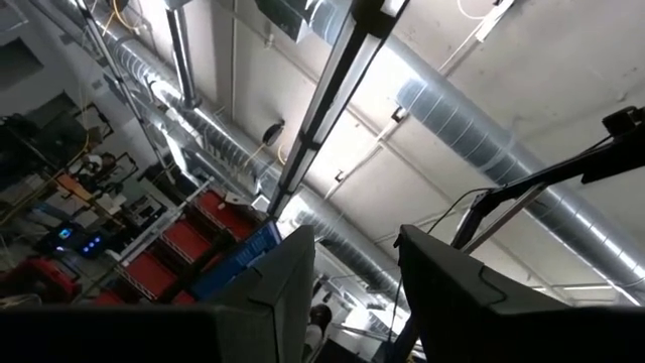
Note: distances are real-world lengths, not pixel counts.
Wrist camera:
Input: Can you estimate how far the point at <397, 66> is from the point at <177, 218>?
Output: Looks like 2.00 meters.
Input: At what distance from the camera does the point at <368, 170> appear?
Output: The depth is 3.78 meters.
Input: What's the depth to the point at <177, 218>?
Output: 2.59 meters or so.
